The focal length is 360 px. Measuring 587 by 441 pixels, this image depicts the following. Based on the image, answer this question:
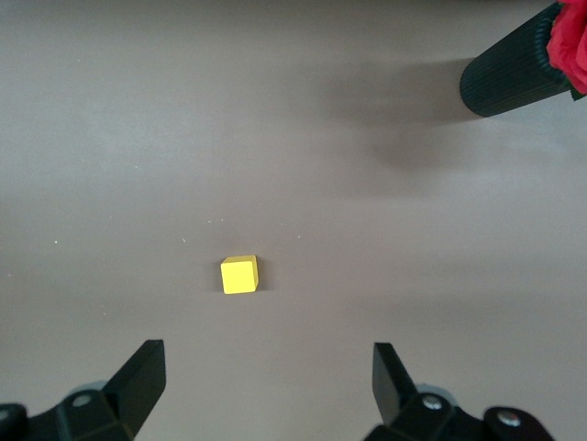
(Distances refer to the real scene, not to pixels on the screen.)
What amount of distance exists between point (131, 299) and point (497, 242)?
2.077 feet

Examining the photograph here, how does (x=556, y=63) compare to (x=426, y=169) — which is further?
(x=426, y=169)

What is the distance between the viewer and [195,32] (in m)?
0.56

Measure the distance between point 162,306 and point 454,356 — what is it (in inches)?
20.35

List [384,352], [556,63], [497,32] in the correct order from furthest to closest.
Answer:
[497,32] → [556,63] → [384,352]

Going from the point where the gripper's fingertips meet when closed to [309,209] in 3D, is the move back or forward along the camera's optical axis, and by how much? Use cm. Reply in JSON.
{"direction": "forward", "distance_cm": 42.7}

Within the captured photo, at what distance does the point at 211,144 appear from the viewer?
0.58m

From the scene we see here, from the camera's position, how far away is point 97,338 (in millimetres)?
620

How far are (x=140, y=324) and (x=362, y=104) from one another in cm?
53.0

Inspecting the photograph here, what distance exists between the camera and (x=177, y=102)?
1.876ft

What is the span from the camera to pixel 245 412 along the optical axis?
0.64 m

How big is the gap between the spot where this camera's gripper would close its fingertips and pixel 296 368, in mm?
502

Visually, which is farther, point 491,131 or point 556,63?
point 491,131

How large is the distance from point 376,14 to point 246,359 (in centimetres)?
61.2

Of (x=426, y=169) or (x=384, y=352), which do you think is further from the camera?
(x=426, y=169)

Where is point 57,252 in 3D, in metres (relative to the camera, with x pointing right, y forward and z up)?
(-0.408, 0.601, -0.052)

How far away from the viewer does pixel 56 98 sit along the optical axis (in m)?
0.57

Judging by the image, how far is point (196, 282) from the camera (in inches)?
23.89

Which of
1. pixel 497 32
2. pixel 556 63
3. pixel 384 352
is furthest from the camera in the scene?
pixel 497 32

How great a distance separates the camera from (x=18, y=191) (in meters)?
0.59

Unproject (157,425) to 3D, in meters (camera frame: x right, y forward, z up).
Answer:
(-0.252, 0.641, -0.371)

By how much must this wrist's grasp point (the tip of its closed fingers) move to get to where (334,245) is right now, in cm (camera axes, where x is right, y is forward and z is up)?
(7.6, 43.4, 2.0)

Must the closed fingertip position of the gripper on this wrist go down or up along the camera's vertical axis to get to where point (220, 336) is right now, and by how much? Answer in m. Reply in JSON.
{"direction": "down", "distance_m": 0.140}

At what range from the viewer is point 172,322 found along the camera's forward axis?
616mm

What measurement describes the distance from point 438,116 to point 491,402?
512mm

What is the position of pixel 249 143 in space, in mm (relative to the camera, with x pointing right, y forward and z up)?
(-75, 579, 127)

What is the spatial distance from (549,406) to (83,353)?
83.7cm
